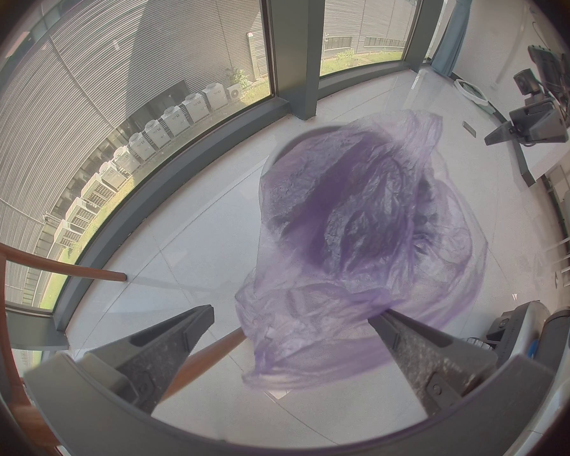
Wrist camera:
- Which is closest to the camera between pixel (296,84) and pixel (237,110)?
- Pixel (296,84).
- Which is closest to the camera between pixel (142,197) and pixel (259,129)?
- Pixel (142,197).
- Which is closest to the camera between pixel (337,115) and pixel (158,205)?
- Pixel (158,205).
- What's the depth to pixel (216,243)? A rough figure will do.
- 40 cm.
